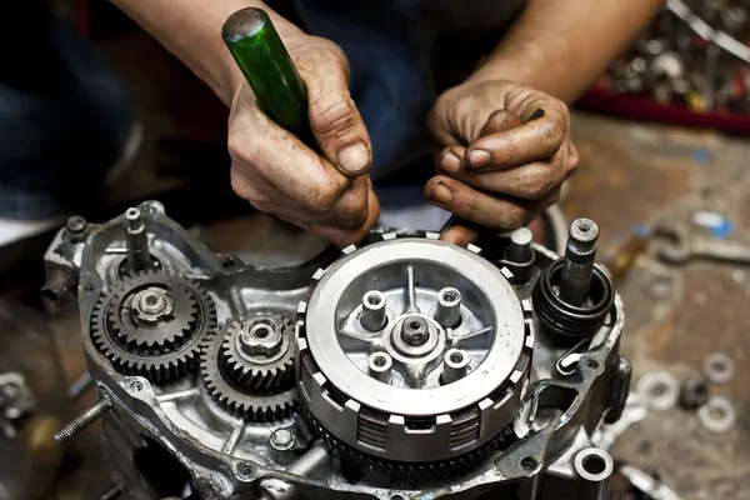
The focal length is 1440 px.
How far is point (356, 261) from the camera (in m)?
0.73
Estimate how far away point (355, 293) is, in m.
0.73
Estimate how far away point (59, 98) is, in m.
1.11
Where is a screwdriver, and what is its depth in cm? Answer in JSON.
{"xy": [269, 70], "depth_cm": 69.3}
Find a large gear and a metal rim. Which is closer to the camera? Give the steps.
Large gear: pixel (153, 325), depth ≈ 75.4 cm
Metal rim: pixel (400, 395), depth ≈ 68.0 cm
Depths: 68.0 < 75.4
Closer to the camera: metal rim
